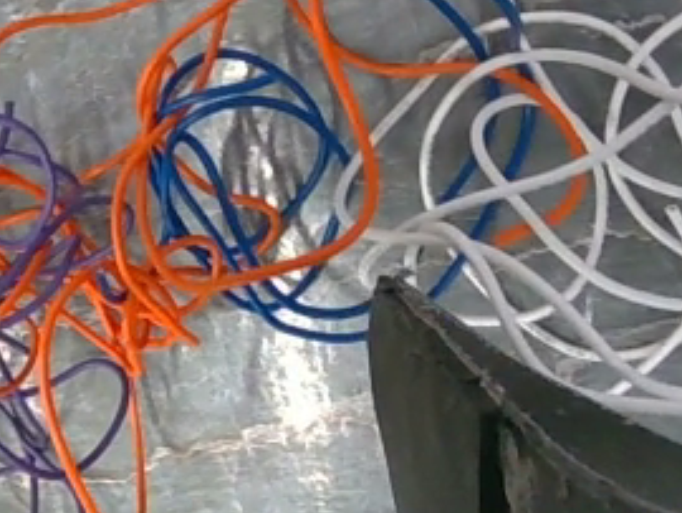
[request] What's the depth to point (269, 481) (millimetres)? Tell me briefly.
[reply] Roughly 221 millimeters.
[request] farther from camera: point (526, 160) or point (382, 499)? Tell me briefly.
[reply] It's point (382, 499).
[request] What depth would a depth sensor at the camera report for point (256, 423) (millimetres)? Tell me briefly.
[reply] Around 218 millimeters.
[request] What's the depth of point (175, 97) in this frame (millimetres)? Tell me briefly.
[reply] The camera is 199 millimeters from point (175, 97).
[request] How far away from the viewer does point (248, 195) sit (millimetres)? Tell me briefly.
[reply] I'd estimate 202 millimeters.
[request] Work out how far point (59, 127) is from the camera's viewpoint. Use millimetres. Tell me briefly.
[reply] That's 213 millimeters.
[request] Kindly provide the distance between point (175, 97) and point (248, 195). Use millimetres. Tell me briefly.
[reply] Approximately 25 millimeters.
